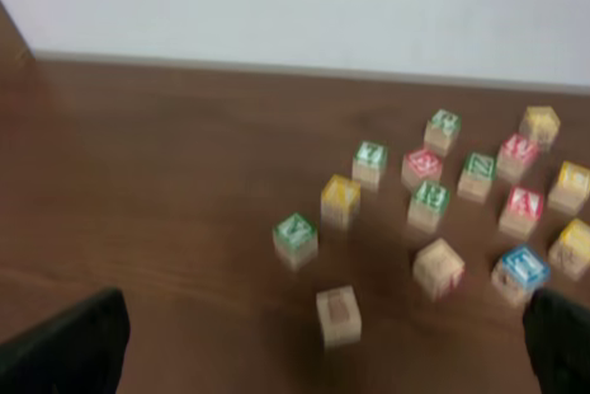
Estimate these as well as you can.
<question>Along the approach axis only, how far from the fingertips to the pineapple-picture cube located at column 442, row 131? Measure in cm.</question>
<answer>35.9 centimetres</answer>
<question>What is the depth gap between the gripper fingertips and the fish-picture cube located at column 520, row 272, along the approach direction only? Measure in cm.</question>
<answer>19.6 centimetres</answer>
<question>what's the side-to-side gap from the fingers to the fish-picture cube located at column 520, row 272
Measure in cm.</question>
<answer>16.5 centimetres to the right</answer>
